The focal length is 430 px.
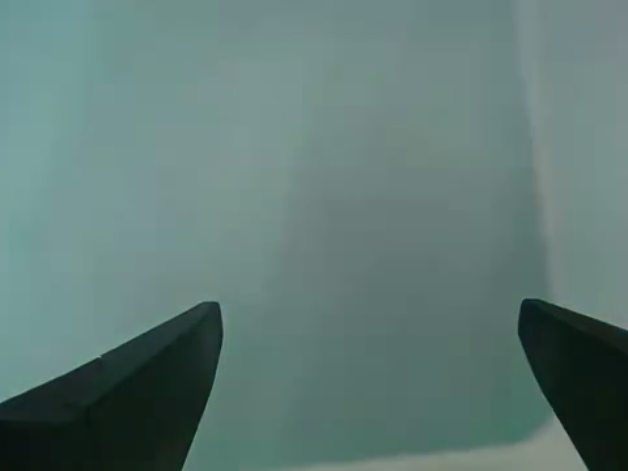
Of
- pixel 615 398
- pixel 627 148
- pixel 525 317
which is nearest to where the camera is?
pixel 615 398

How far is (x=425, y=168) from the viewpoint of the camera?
12.8 cm

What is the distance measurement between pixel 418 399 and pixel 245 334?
57mm

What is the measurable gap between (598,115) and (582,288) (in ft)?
0.17

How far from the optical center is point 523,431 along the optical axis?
0.415 ft

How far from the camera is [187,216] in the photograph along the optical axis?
0.13 m

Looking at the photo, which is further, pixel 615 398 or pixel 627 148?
pixel 627 148

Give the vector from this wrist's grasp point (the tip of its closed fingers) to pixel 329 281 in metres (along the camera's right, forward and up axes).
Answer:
(-0.009, 0.020, 0.006)

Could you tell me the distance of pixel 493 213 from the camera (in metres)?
0.13

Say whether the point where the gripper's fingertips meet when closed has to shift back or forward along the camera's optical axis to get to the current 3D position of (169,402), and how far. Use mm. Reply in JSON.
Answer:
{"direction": "back", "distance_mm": 29}

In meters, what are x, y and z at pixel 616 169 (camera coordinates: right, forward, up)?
(0.092, 0.125, 0.020)

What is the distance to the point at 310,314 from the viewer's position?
5.09 inches

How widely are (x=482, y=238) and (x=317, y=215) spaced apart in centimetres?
5.1

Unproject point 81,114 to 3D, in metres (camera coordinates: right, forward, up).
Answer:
(-0.071, 0.132, 0.037)

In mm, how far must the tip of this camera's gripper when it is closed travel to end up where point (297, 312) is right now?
28

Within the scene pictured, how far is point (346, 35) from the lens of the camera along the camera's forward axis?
0.422ft

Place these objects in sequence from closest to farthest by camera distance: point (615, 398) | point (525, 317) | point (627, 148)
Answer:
point (615, 398), point (525, 317), point (627, 148)

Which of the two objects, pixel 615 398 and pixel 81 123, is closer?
pixel 615 398

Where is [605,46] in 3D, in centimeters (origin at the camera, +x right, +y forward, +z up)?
(8.9, 12.5, 5.8)

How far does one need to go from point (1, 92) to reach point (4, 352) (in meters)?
0.08

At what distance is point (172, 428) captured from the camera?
82mm

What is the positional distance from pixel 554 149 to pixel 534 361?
66 mm

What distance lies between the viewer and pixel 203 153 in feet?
0.43

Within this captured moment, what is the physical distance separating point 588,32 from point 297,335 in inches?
5.04

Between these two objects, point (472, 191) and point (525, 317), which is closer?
point (525, 317)

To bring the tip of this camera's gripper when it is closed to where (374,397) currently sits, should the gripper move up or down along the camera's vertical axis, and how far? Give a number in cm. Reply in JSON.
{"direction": "down", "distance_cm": 2.9}

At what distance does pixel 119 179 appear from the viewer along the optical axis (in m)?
0.13
